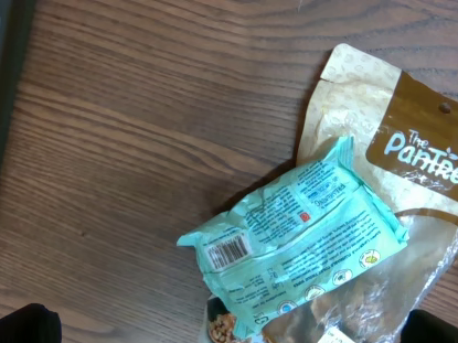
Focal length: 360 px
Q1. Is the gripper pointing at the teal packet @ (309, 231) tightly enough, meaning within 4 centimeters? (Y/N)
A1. N

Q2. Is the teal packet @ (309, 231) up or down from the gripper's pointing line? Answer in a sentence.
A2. For pointing at the teal packet @ (309, 231), the required vertical shift in the end effector's frame is down.

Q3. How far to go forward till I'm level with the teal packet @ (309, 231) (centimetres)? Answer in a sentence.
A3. Only counting the approach direction, the teal packet @ (309, 231) is forward of the fingertip plane by 11.4 centimeters.

